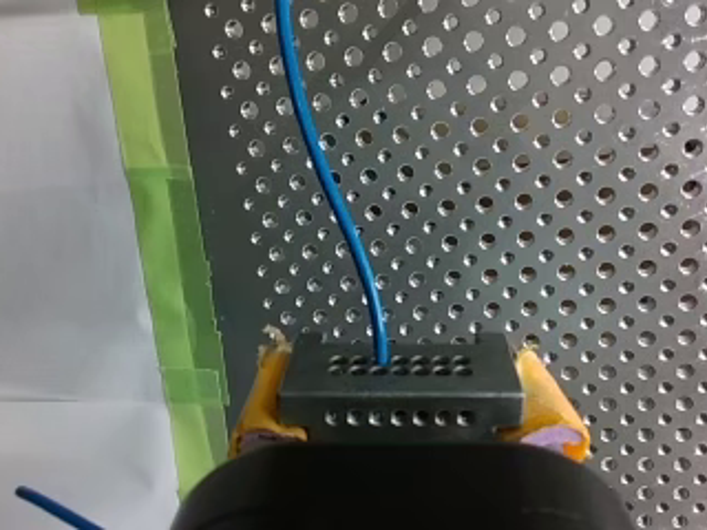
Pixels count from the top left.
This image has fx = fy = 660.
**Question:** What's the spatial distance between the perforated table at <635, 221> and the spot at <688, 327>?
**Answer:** 6.6 cm.

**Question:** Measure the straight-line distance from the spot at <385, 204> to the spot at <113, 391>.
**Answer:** 22.9 cm.

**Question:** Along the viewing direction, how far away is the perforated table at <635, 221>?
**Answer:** 33.3 cm.

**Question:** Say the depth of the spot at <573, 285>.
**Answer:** 35.1 cm.

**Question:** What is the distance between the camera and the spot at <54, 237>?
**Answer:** 42.3 cm.

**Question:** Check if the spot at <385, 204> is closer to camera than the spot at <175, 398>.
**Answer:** Yes.

